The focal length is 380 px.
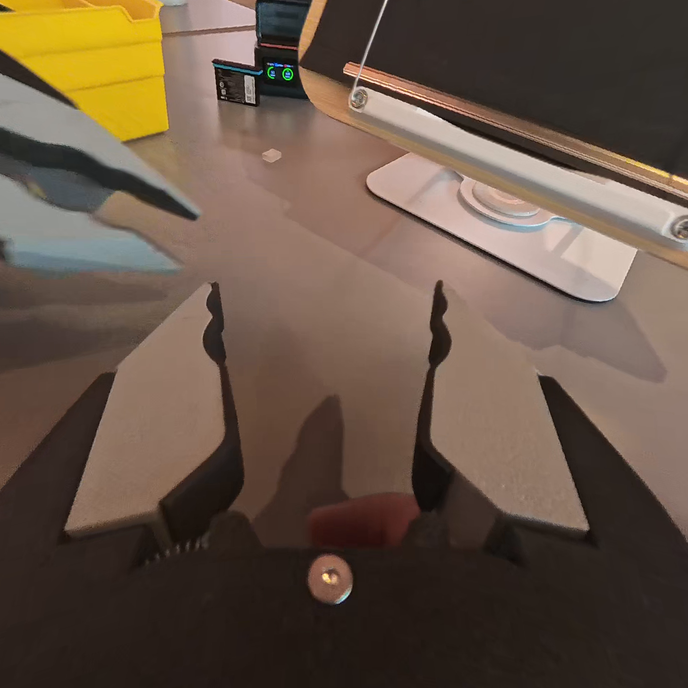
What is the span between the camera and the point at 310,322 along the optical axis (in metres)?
0.236

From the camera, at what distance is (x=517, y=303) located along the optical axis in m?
0.274

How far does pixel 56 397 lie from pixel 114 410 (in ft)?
0.463

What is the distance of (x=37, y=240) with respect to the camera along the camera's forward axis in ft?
0.446

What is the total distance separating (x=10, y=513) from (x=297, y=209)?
286 mm

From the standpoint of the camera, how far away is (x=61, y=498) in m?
0.063

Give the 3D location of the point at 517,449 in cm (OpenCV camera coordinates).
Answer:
(3.3, 1.9, 7.5)

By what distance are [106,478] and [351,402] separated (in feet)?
0.483

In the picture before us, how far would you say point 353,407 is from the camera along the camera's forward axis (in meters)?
0.204

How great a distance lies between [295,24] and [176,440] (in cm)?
55.6

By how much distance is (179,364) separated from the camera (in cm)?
9.0

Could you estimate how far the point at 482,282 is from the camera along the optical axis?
28.3 cm

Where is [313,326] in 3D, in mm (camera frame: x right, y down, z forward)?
(-19, -12, 234)

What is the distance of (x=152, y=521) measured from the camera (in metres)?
0.061

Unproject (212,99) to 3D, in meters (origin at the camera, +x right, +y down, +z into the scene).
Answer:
(-0.156, -0.292, 0.426)

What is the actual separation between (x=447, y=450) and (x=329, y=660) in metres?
0.039

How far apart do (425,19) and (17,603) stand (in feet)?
1.003

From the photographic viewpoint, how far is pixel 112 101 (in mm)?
303
